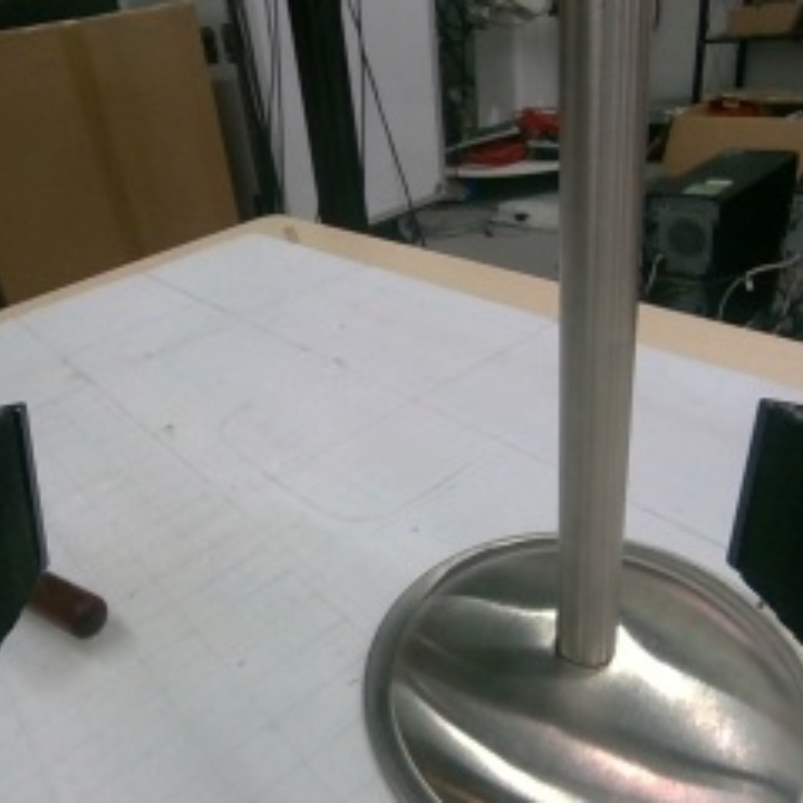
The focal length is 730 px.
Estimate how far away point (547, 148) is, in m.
3.137
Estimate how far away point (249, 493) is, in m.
0.370
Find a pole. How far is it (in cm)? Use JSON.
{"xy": [603, 302], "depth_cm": 17.6}
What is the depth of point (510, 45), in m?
3.114
